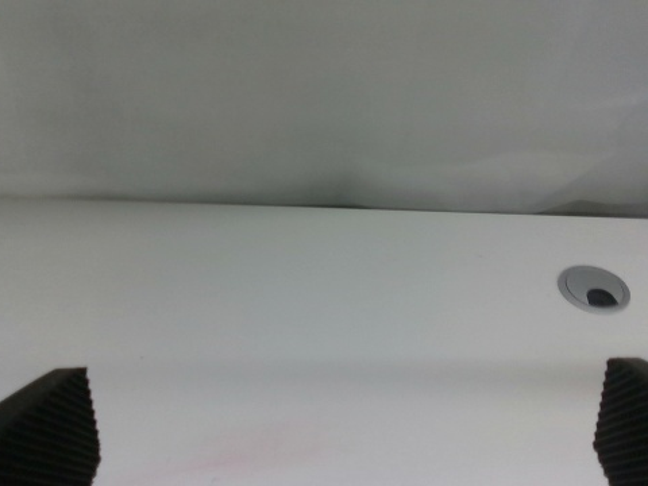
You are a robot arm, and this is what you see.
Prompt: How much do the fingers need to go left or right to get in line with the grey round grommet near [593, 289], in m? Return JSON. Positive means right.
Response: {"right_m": 0.214}

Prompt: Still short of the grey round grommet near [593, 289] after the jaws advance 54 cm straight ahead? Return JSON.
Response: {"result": false}

